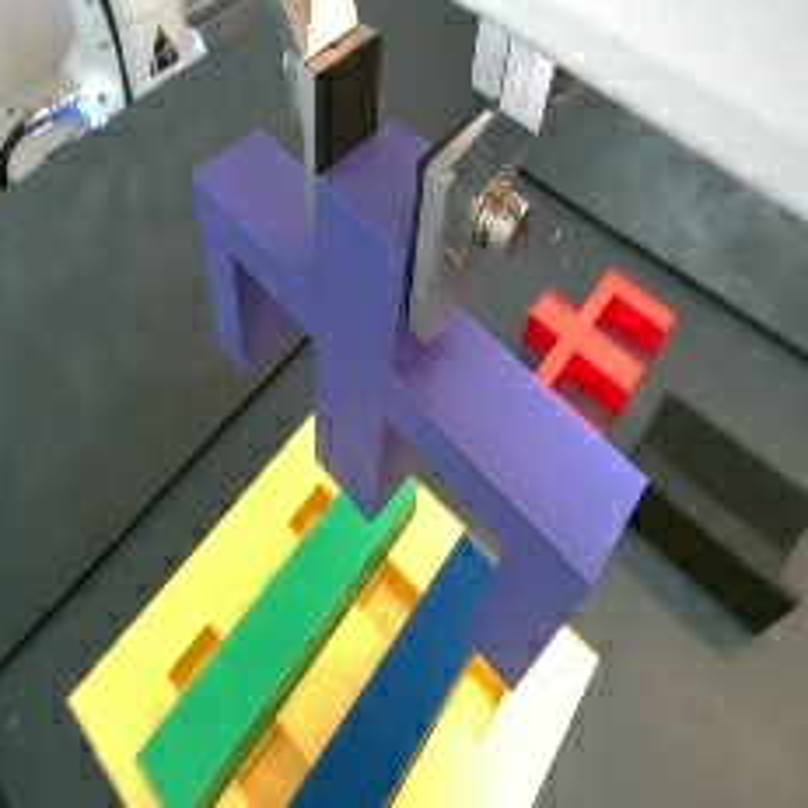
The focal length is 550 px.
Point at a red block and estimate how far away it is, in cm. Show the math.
Position in the image: (575, 348)
Opposite edges: (536, 301), (644, 365)
Size in pixels = sqrt((644 - 536)^2 + (365 - 301)^2) = 126 px
Physical size: about 11.4 cm
Depth = focal length * physical size / size in pixels = 550 * 11.4 / 126 = 49.8 cm
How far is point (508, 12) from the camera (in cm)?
7.5
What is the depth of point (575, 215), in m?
0.614
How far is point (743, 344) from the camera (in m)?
0.523
